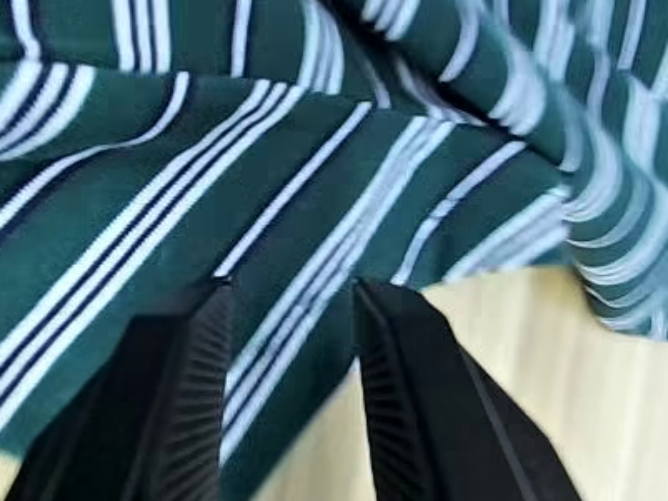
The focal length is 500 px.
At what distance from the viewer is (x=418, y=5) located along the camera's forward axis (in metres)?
0.134

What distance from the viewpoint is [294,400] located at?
5.29 inches

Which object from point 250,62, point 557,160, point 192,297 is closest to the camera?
point 192,297

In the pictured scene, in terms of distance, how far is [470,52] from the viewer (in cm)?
14.2

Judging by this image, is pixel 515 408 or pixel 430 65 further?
pixel 430 65

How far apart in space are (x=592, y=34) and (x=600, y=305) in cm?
10.2

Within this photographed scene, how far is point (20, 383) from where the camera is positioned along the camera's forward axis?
0.331 feet

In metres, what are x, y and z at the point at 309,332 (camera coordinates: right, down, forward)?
(-0.007, 0.022, 0.134)

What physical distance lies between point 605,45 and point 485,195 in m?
0.090

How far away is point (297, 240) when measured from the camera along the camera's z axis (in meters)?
0.126

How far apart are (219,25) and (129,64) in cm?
2.3

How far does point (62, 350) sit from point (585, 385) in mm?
189

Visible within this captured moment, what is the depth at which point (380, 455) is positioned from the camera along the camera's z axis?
0.076 meters

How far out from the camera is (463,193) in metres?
0.155

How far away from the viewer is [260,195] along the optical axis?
122 mm

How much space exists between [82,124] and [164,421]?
0.225 feet

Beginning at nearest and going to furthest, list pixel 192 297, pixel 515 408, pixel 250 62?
pixel 515 408
pixel 192 297
pixel 250 62

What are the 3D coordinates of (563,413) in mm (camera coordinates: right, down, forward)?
(87, 62, 201)

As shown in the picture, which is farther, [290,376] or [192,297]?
[290,376]

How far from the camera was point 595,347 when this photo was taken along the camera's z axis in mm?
210

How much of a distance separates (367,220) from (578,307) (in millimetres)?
114

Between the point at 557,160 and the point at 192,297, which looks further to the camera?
the point at 557,160

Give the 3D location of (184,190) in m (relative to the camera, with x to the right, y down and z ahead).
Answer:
(-0.035, -0.014, 0.114)
